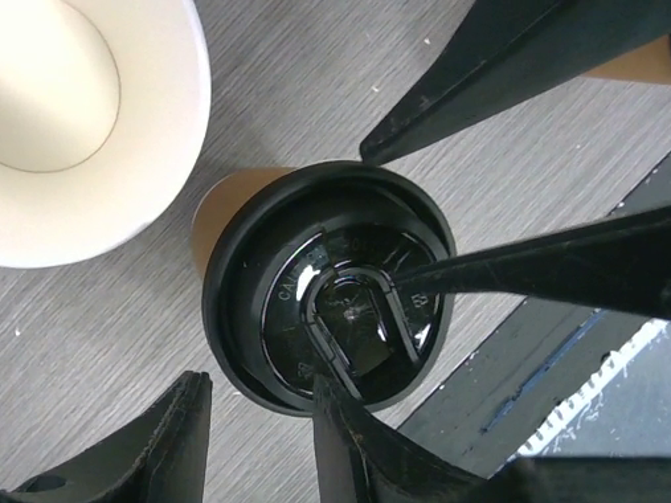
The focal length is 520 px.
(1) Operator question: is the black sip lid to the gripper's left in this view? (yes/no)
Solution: no
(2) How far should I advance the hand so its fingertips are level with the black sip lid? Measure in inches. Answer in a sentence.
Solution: The axial distance from the jaws to the black sip lid is 0.9 in.
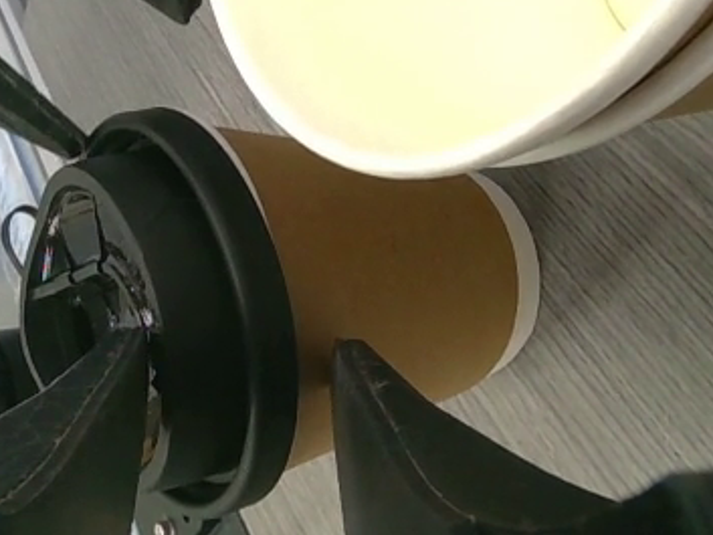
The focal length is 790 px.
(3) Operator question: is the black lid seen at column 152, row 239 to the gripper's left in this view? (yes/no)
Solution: yes
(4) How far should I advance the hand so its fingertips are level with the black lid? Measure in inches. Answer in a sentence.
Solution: The axial distance from the jaws to the black lid is 0.6 in.
